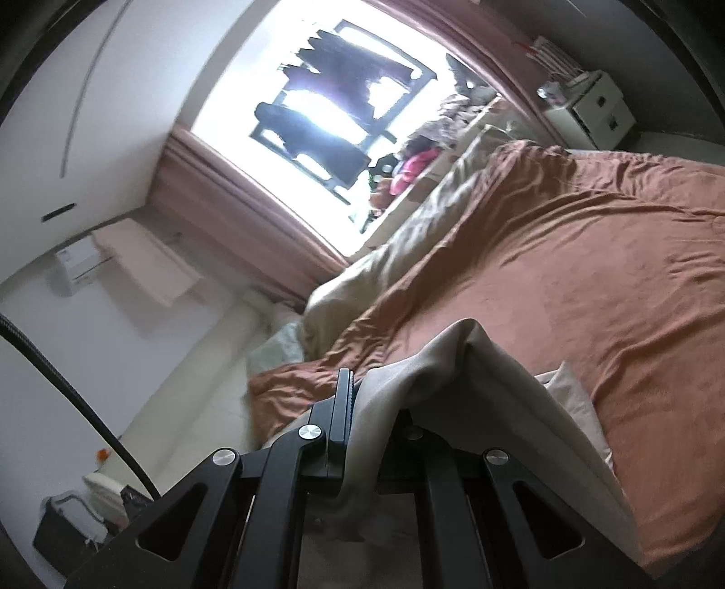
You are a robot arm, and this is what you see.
Can you tell how far the spot at column 173, row 396 is from the camera in feet?

3.8 ft

camera to the spot at column 225, row 194 distance pls
Give it in feet.

5.5 ft

Tell me the distance between the camera and the spot at column 251, row 144. Give it in feet.

6.4 ft

